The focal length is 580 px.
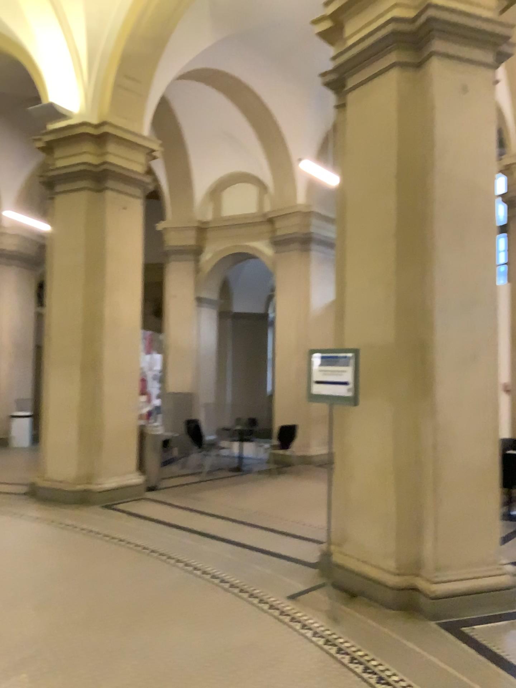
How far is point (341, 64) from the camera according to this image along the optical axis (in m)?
4.70

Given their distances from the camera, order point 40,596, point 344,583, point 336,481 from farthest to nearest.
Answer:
point 336,481, point 344,583, point 40,596

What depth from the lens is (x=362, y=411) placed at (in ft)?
14.6

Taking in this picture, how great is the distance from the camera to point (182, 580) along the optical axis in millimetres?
4371

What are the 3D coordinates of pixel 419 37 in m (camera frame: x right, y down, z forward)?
(1.18, -2.24, 4.25)

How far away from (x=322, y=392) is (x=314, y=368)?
0.19 metres

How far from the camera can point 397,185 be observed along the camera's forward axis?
168 inches

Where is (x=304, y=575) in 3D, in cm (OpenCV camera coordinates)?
(35, 184, 454)

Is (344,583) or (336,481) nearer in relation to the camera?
(344,583)

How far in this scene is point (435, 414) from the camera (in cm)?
406

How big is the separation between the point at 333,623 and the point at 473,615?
95cm

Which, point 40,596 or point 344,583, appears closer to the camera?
point 40,596

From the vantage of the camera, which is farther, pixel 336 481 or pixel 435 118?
pixel 336 481

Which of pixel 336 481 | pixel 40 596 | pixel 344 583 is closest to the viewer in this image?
pixel 40 596

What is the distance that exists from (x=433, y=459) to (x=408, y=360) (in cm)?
72

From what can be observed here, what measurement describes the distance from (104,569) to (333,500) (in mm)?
1902

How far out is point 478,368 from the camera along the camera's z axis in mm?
4176

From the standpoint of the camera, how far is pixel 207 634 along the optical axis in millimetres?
3559

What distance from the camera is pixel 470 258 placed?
4.21 metres

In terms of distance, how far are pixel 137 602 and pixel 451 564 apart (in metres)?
2.20

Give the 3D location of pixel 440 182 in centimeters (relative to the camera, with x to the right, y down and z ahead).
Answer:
(130, -114, 414)

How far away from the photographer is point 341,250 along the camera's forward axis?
477 cm

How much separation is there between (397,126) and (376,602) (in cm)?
346
